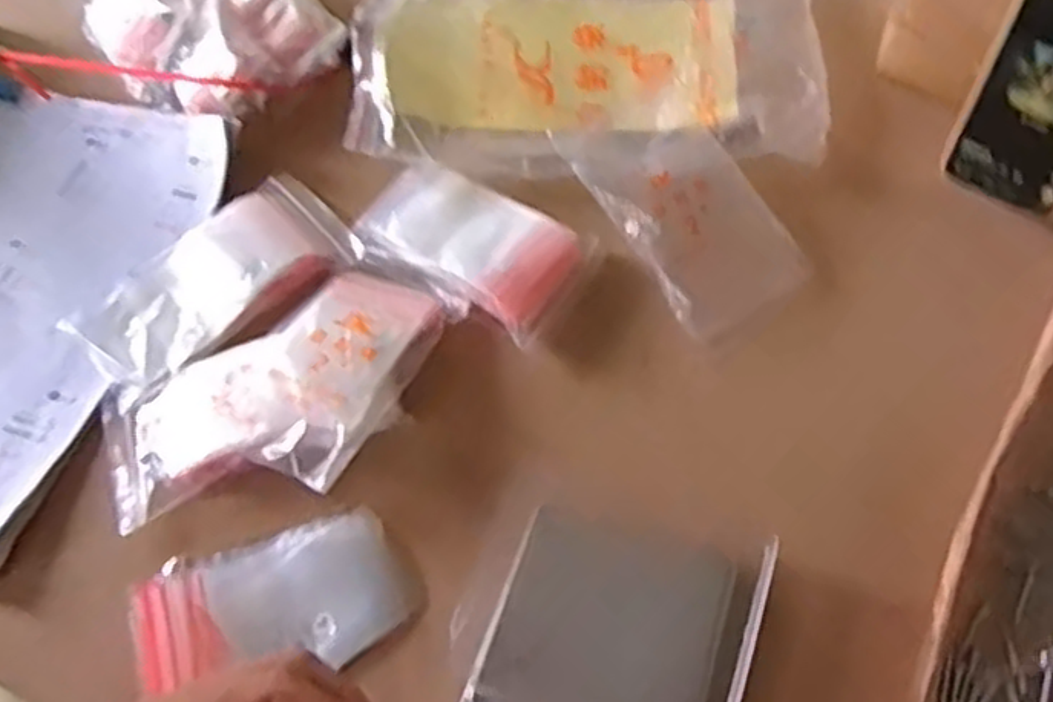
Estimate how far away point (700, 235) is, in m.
0.54
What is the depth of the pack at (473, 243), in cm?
54.4
